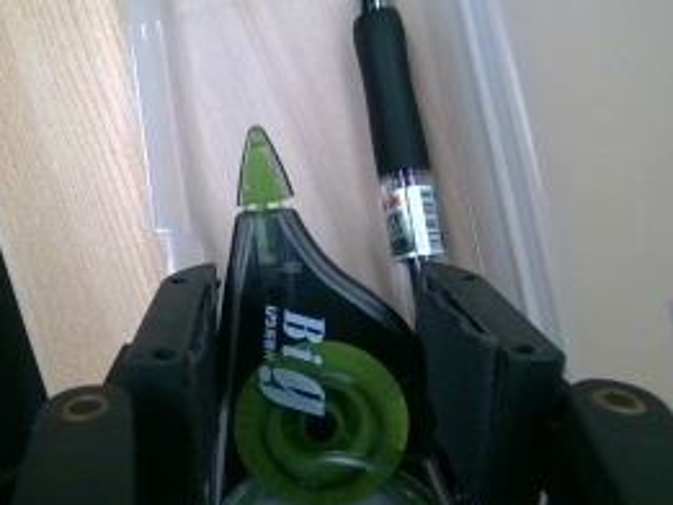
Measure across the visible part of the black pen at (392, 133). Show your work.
Physical span ≈ 1.1 cm
Endpoints: (373, 137), (421, 128)
Apparent span = √((421 - 373)² + (137 - 128)²) = 49 px
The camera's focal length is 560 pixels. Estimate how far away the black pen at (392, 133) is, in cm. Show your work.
Depth = focal length · physical span / apparent span = 560 · 1.1 / 49 = 12.6 cm
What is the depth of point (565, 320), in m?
0.121
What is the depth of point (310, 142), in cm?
13.5
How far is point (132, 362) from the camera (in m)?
0.073
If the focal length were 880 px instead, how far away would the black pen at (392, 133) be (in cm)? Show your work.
Depth = focal length · physical span / apparent span = 880 · 1.1 / 49 = 19.8 cm
